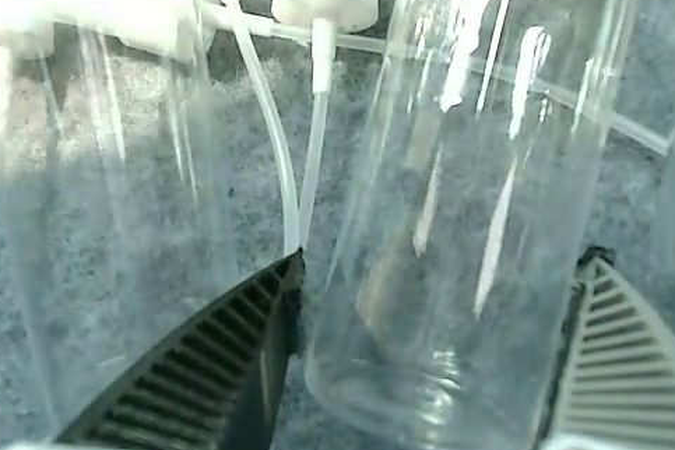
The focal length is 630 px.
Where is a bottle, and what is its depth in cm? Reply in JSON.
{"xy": [435, 337], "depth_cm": 12.8}
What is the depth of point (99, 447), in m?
0.079
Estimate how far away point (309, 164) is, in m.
0.147
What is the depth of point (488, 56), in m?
0.131
